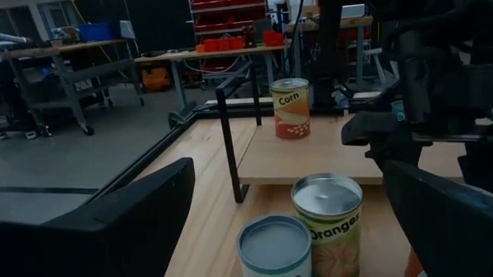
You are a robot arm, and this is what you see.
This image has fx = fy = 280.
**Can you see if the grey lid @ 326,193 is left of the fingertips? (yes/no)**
no

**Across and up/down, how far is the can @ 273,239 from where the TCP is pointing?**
left: 8mm, down: 122mm

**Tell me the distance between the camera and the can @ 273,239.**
approximately 244mm

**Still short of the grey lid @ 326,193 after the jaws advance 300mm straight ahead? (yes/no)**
no

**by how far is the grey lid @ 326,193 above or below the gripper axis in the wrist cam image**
down: 98mm

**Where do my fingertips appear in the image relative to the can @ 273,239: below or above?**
above

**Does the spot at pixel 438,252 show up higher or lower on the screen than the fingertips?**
lower

